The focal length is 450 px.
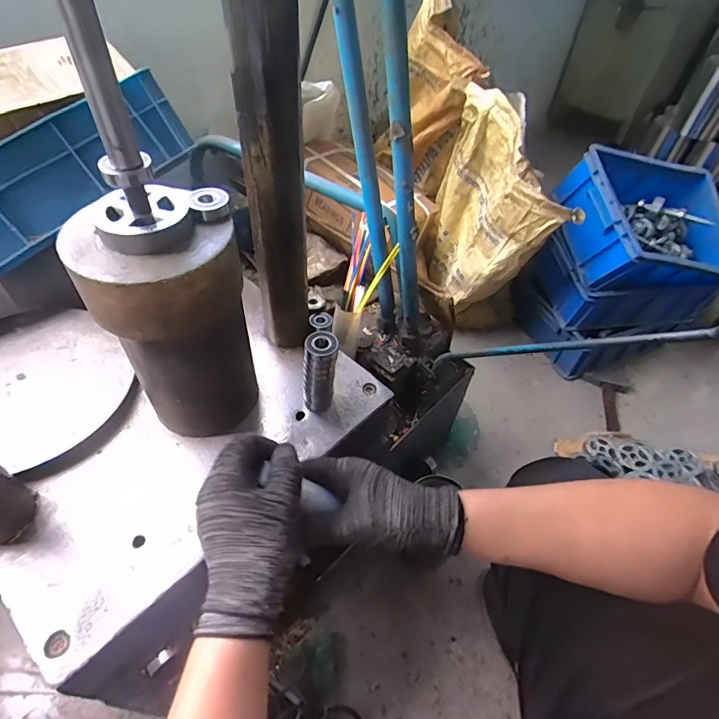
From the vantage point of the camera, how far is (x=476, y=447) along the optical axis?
3.555 ft

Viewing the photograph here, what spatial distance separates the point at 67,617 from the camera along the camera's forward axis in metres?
0.424

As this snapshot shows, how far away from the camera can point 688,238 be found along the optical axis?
110.6 cm

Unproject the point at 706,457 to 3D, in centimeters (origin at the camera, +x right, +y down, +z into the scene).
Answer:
(83.6, 23.7, 108.0)

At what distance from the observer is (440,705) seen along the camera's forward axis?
2.499 feet

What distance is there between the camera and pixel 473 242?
41.57 inches

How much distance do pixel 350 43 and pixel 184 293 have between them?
0.364 metres

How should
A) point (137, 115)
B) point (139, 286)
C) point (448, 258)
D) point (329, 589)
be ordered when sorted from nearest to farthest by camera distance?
1. point (139, 286)
2. point (137, 115)
3. point (329, 589)
4. point (448, 258)

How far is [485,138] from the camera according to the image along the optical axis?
989mm

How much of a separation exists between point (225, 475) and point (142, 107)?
57.1 centimetres

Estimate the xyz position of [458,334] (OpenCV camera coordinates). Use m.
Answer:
(0.300, -0.076, 1.355)

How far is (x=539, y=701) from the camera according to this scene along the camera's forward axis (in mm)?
459

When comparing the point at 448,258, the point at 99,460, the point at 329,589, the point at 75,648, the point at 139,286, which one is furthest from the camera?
the point at 448,258

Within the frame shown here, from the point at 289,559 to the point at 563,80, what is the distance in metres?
2.663

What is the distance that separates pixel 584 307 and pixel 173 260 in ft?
3.321

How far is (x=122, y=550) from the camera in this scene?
18.34 inches

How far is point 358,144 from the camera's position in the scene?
593 millimetres

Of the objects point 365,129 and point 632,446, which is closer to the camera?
point 365,129

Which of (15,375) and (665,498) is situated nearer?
(665,498)

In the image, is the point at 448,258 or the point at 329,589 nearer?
the point at 329,589

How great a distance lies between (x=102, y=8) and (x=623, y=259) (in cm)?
110.4

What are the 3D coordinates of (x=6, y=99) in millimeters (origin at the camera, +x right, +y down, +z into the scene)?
(-451, -332, 573)

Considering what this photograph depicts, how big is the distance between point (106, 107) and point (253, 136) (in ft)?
0.470
